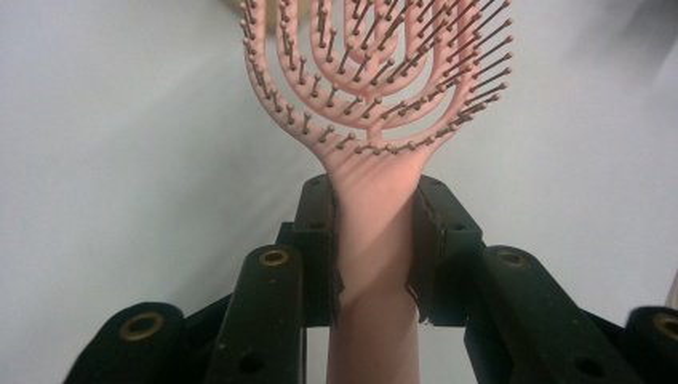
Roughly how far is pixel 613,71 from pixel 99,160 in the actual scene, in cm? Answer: I'd say 36.7 cm.
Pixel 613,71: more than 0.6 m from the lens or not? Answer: No
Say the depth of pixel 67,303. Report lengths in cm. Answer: I'd estimate 17.4 cm.
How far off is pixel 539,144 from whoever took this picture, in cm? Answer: I'd say 23.8 cm.
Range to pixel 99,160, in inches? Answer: That's 7.9 in.
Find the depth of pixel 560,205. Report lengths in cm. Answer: It's about 22.5 cm away.
